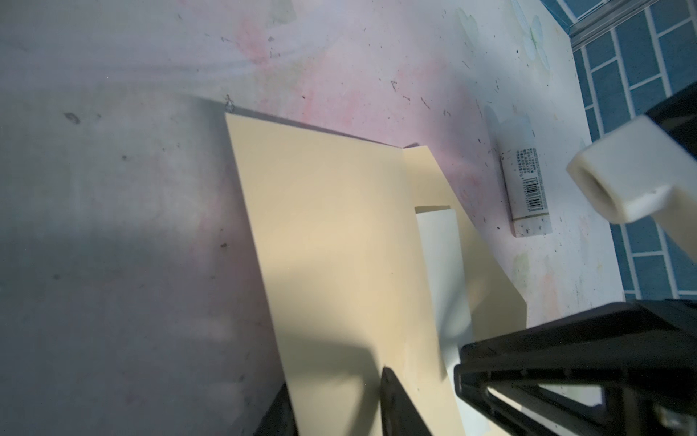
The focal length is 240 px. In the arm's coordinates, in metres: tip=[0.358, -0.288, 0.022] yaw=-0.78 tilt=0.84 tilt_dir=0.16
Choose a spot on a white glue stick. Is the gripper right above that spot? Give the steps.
White glue stick: pixel (516, 149)
Spot straight below the gripper: (319, 370)
Gap right in the picture ≈ 0.179 m
Gap up in the picture ≈ 0.140 m
Picture right, in the arm's axes = (cos(yaw), sin(yaw)) = (cos(-0.78), sin(-0.78)) = (0.711, -0.703)
Picture up, in the arm's axes = (-sin(yaw), cos(yaw)) = (0.703, 0.711)
Move = gap right × picture right + gap up × picture up = 0.179 × (0.711, -0.703) + 0.140 × (0.703, 0.711) = (0.226, -0.026) m
Goal = tip + move = (0.358, -0.288) + (0.226, -0.026) = (0.584, -0.314) m
Length of the move = √(0.226² + (-0.026)²) = 0.227 m
Lined up (within 0.02 m)? 0.227 ≥ 0.02, so no
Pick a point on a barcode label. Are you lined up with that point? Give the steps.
Barcode label: pixel (531, 184)
Spot straight below the gripper: (319, 370)
Gap right in the picture ≈ 0.187 m
Gap up in the picture ≈ 0.111 m
Picture right, in the arm's axes = (cos(yaw), sin(yaw)) = (cos(-0.78), sin(-0.78)) = (0.711, -0.703)
Picture up, in the arm's axes = (-sin(yaw), cos(yaw)) = (0.703, 0.711)
Move = gap right × picture right + gap up × picture up = 0.187 × (0.711, -0.703) + 0.111 × (0.703, 0.711) = (0.211, -0.053) m
Goal = tip + move = (0.358, -0.288) + (0.211, -0.053) = (0.569, -0.341) m
Length of the move = √(0.211² + (-0.053)²) = 0.218 m
Lined up (within 0.02 m)? 0.218 ≥ 0.02, so no
